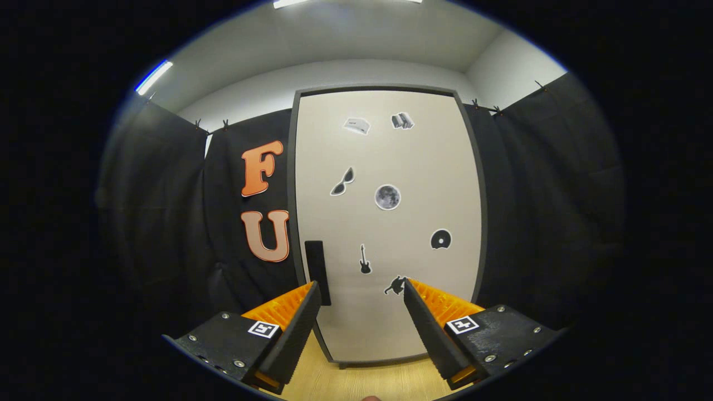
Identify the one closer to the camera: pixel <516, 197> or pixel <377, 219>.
pixel <377, 219>

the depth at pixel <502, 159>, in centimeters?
approx. 86.3 cm

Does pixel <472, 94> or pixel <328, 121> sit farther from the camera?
pixel <472, 94>

